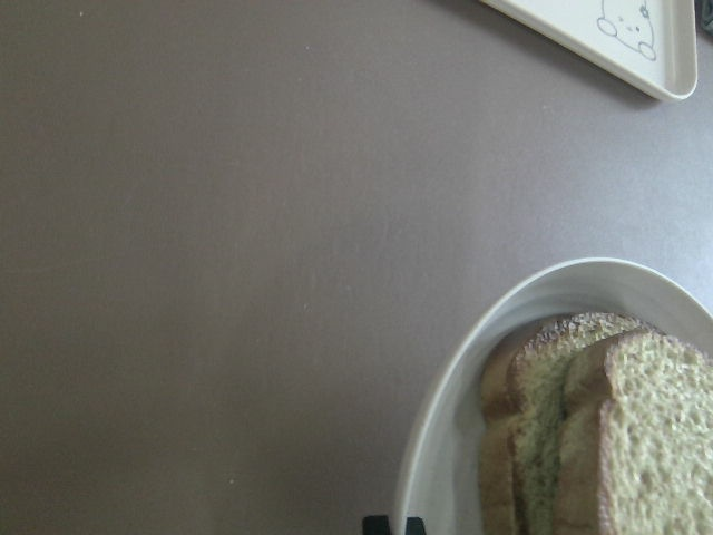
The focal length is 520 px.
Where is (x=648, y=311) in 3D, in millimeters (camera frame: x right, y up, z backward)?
(127, -18, -225)

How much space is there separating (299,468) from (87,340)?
93mm

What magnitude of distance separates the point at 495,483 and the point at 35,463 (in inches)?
5.96

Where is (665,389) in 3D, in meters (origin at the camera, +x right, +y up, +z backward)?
(0.105, -0.040, -0.175)

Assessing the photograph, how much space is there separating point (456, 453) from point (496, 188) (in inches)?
6.14

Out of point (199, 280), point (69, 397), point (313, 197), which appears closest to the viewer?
point (69, 397)

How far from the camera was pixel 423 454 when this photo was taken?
0.177 meters

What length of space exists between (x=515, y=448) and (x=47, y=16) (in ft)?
0.764

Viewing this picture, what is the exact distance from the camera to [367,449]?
0.719 feet

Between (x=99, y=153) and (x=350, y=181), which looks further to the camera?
(x=350, y=181)

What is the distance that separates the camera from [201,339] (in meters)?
0.202

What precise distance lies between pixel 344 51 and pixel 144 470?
207 millimetres

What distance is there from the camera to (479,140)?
286mm

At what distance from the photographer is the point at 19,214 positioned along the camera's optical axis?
184 mm

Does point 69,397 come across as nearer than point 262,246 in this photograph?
Yes

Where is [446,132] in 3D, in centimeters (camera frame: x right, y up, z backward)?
(4.8, 7.4, -27.7)

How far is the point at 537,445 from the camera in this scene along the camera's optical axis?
0.535ft

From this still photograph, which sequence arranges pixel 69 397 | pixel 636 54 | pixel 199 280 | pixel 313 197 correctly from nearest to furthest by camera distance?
pixel 69 397
pixel 199 280
pixel 313 197
pixel 636 54

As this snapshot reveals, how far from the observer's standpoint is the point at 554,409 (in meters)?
0.170

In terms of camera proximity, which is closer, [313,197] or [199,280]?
[199,280]

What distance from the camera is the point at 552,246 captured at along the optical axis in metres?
0.295

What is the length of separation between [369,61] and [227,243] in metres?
0.122

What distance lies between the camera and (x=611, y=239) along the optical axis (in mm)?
318
